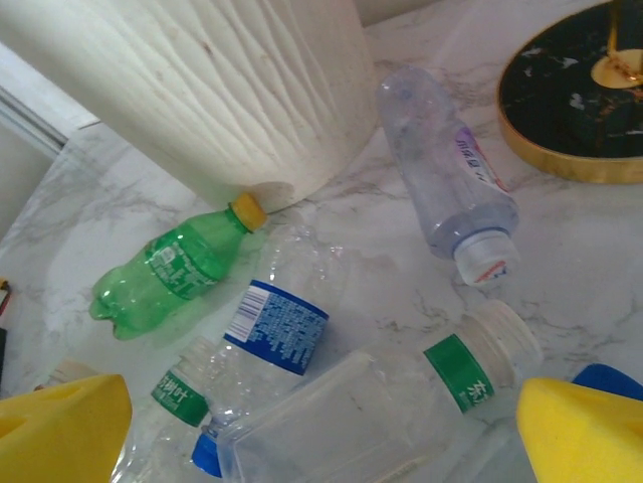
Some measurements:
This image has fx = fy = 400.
Operator: Which sideways direction, as seen in the image, moves the gripper toward the blue label?
Robot: Left
Operator: To bring the plastic bottle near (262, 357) into line with the stationary gripper, toward which side of the picture should it be moved?
Robot: Right
Operator: If the camera-carrying gripper advances 200 millimetres, do the fingertips stop short of the point even with the plastic bottle? Write 1 for yes and 0 for no.
Robot: 0
